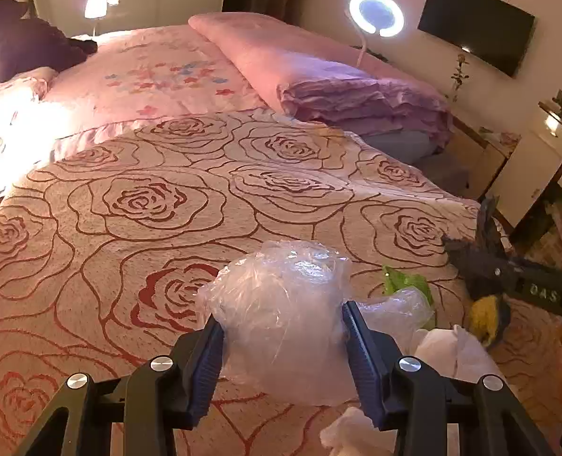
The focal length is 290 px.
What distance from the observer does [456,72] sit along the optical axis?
60.75 inches

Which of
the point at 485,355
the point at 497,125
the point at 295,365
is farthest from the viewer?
the point at 497,125

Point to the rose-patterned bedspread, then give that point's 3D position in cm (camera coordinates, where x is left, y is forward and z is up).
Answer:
(151,217), at (10.5, 22.0, 0.9)

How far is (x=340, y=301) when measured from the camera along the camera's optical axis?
0.104 metres

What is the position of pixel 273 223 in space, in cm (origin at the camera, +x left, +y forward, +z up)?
(0.6, 24.4, 0.3)

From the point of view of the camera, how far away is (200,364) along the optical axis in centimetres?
7.6

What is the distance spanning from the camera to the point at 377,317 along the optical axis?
4.60 inches

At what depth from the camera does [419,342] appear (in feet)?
0.536

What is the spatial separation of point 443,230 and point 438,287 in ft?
0.292

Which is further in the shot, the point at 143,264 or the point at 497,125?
the point at 497,125

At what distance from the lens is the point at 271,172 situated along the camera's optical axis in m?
0.312

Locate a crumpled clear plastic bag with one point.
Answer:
(279,293)

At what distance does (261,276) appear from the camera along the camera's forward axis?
11.1 cm

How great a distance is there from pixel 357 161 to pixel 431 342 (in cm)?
28.1

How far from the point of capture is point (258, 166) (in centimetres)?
32.4

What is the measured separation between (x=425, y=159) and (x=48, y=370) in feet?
4.279

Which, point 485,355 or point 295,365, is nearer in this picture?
point 295,365

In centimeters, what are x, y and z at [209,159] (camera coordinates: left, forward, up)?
(8.0, 31.5, 7.7)

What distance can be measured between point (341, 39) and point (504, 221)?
2.517 meters

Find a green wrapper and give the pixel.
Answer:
[406,283]
